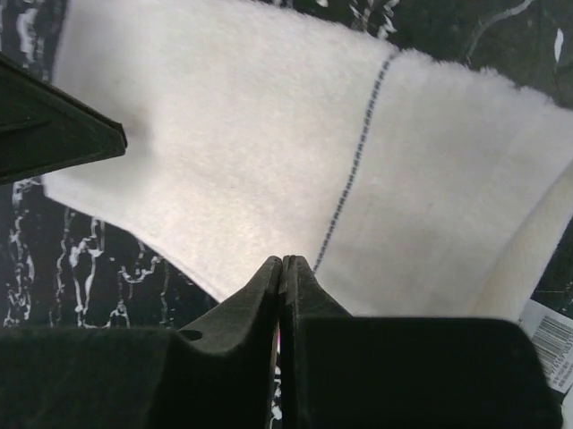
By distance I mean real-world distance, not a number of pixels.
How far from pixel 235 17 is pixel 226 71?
2.7 centimetres

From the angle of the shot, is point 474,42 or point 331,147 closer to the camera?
point 474,42

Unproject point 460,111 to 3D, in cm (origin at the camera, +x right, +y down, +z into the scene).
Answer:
(7.0, -4.1, 15.2)

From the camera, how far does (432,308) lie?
0.166 metres

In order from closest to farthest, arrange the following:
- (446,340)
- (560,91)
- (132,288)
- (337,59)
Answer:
(446,340) → (560,91) → (337,59) → (132,288)

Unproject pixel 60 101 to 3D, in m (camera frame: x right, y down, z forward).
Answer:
(-0.108, -0.054, 0.189)

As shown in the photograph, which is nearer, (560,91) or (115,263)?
(560,91)

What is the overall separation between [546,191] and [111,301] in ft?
1.022

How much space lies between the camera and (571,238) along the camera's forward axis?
0.140 meters

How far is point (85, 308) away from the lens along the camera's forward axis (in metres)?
0.348

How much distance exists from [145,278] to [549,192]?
0.259 m

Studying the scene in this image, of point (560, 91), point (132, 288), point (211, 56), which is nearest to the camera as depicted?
point (560, 91)

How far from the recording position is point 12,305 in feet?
1.427

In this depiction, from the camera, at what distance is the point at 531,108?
5.53 inches

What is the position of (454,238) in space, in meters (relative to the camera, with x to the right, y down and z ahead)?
(0.070, 0.010, 0.158)

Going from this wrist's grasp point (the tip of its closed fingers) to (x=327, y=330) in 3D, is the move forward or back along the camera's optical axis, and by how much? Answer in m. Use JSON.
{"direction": "back", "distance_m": 0.111}

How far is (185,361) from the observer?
1.62 inches

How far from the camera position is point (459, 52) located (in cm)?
15.3

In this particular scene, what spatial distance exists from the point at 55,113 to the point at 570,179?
0.224 m

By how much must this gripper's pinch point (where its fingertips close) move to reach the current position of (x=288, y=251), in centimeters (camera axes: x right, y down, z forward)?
(0.3, 0.0, 5.1)

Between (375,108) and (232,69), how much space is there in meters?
0.081

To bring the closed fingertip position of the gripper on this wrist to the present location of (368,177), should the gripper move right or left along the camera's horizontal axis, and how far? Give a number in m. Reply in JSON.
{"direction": "right", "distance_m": 0.039}

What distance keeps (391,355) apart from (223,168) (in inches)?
7.43

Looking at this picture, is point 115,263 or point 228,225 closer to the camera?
point 228,225

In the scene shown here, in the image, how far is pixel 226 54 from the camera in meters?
0.205

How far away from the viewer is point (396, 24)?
16.6 centimetres

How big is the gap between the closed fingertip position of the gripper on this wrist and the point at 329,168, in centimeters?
5.7
